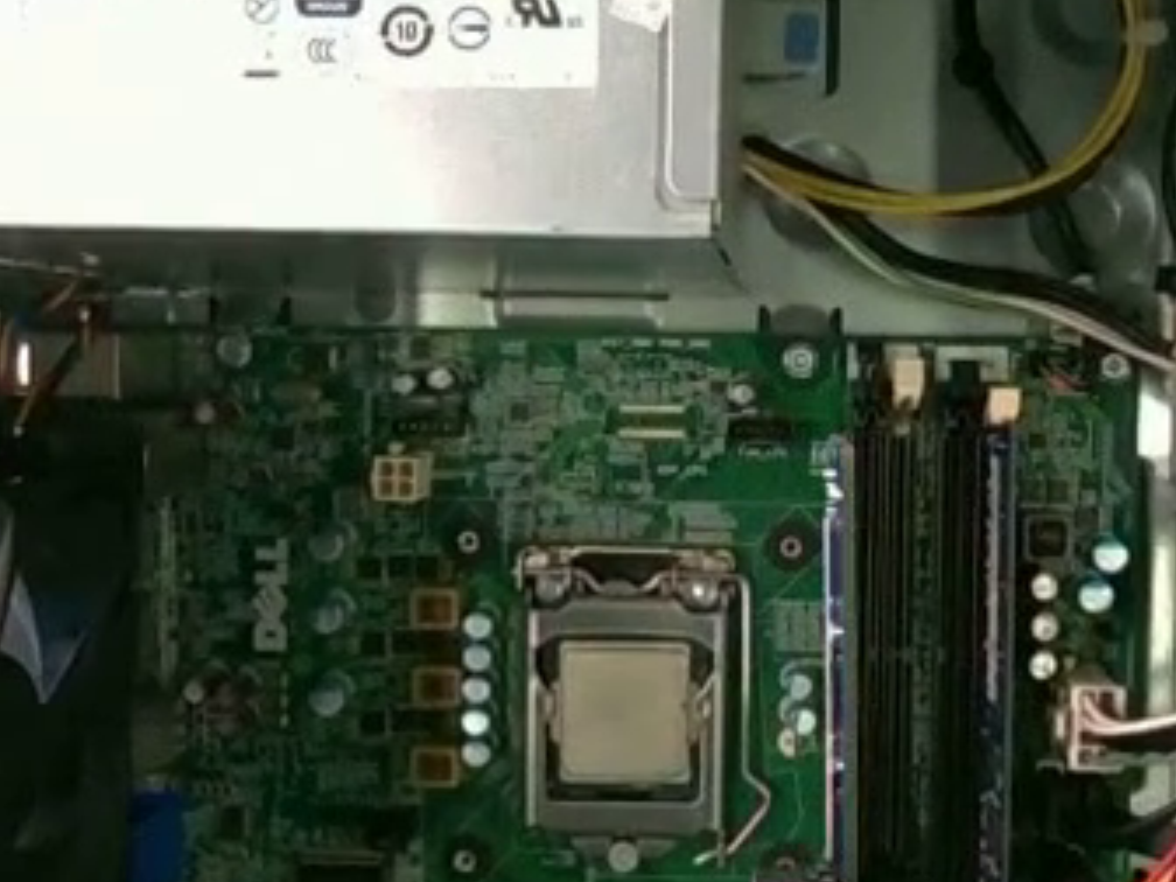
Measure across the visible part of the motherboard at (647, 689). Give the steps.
Actual size ≈ 20.4 cm
Opposite edges: (157, 683), (1042, 694)
Size in the image = √((1042 - 157)² + (694 - 683)²) = 885 px
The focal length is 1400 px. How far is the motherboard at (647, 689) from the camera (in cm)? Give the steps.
Depth = focal length · actual size / size in the image = 1400 · 20.4 / 885 = 32.3 cm
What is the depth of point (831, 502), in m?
0.322
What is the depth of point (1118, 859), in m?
0.300
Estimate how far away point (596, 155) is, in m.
0.181
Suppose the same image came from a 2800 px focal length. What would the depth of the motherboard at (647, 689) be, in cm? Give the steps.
Depth = focal length · actual size / size in the image = 2800 · 20.4 / 885 = 64.5 cm
